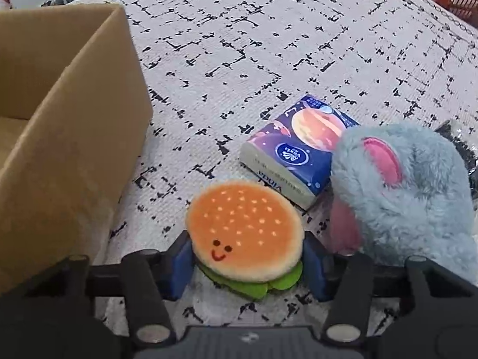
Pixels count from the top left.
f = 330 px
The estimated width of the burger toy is 4.5 centimeters.
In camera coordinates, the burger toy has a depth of 13.0 centimeters.
